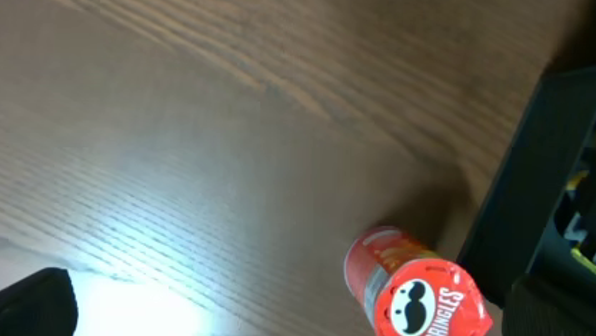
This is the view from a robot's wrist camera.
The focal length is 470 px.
jaws-to-can located at (418, 295) translation: right: 8 cm, down: 15 cm, forward: 14 cm
